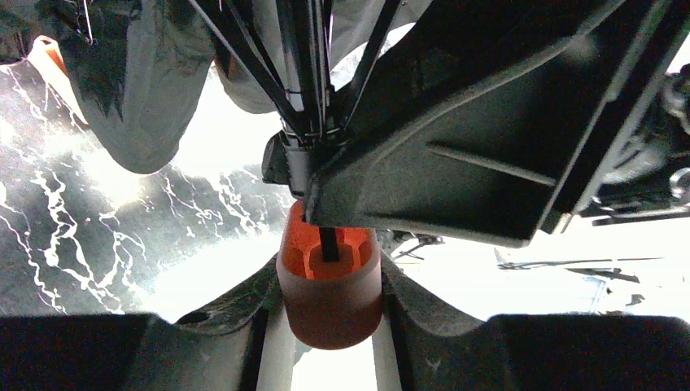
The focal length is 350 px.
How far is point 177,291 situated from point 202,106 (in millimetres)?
526

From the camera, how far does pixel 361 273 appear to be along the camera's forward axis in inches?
3.89

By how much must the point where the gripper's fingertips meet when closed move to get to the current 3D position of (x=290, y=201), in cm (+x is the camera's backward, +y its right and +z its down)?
(-45.4, -8.1, -1.3)

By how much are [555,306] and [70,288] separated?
42.67 inches

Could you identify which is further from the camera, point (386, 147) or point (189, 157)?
point (189, 157)

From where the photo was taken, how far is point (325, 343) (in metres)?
0.105

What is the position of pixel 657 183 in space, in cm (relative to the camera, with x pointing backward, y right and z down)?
(-19.6, 18.0, -0.9)

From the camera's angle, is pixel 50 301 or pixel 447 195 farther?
pixel 50 301

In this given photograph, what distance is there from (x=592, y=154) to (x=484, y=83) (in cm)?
5.4

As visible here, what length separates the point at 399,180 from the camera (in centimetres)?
8.8

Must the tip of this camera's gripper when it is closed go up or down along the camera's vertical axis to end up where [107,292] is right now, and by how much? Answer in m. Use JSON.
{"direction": "down", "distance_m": 0.101}

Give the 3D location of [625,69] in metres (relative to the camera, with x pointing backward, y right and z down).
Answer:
(-0.097, 0.080, -0.036)

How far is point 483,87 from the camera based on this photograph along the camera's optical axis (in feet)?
0.283

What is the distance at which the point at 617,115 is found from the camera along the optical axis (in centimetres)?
10.6

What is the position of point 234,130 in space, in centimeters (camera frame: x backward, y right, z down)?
(-57.4, -17.0, -11.1)

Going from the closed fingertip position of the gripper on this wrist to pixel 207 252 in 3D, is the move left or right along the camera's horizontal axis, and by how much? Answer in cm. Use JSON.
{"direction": "left", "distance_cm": 19.1}

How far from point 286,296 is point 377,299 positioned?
2.8 cm

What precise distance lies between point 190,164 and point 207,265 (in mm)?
152

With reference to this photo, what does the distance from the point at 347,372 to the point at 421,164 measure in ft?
1.945

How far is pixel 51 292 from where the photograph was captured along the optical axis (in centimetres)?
41.4

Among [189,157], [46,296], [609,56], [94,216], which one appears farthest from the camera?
[189,157]

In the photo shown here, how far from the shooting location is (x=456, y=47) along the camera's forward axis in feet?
0.373

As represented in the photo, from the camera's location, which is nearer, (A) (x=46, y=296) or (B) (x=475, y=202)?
(B) (x=475, y=202)

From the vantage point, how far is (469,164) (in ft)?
0.321

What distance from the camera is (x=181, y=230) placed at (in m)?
0.504

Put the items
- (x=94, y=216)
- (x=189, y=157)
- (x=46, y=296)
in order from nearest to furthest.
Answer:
(x=46, y=296) < (x=94, y=216) < (x=189, y=157)

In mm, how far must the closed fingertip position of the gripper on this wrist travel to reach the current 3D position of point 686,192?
200
